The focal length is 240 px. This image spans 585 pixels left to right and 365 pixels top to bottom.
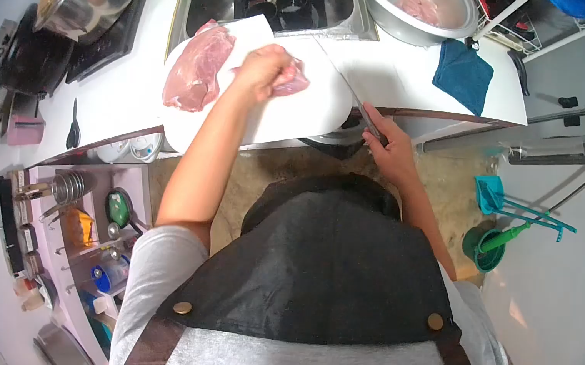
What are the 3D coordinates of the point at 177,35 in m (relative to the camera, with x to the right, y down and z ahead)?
(-0.271, -0.353, 0.430)

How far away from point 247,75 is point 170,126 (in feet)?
0.841

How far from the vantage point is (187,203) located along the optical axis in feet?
0.921

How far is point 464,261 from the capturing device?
1.225 meters

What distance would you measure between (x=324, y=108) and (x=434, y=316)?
0.356 meters

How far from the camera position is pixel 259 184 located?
1.323 meters

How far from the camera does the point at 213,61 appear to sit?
1.256 ft

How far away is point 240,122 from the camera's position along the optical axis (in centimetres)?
30.7

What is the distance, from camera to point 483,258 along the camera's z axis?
3.420 ft

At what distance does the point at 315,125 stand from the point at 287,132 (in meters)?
0.049

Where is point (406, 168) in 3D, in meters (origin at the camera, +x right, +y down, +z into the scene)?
(0.167, -0.022, 0.319)

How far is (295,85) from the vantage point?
0.349 m

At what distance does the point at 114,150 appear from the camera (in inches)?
36.92

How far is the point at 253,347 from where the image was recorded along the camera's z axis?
0.125 meters

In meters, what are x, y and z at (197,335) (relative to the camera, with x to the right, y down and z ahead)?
(-0.066, 0.105, 0.128)

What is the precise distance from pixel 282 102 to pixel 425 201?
11.45 inches
